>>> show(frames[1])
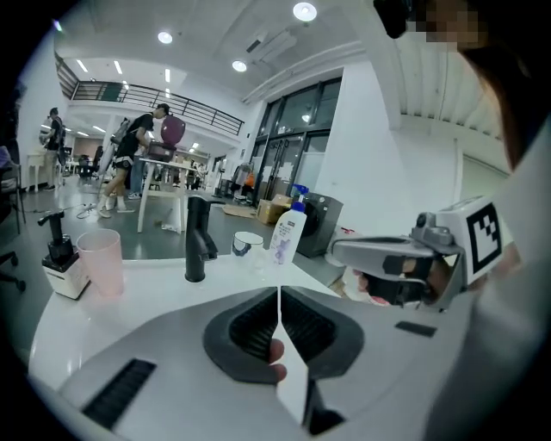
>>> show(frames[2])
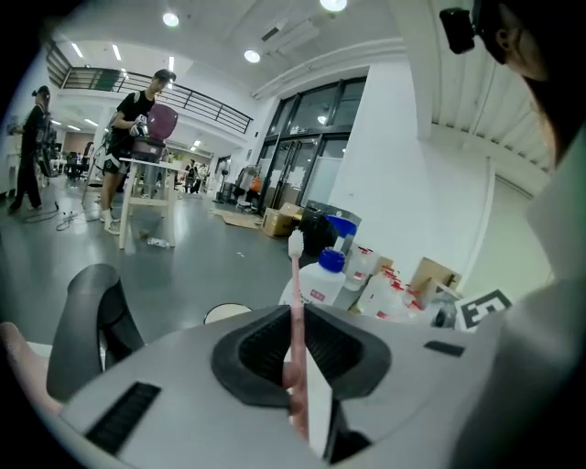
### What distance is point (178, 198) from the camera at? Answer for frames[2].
3.12 meters

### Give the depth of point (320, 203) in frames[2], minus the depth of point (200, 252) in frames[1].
1.42 meters

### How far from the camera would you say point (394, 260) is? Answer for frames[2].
1.70 meters

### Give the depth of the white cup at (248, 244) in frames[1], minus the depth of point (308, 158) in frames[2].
-2.86 meters

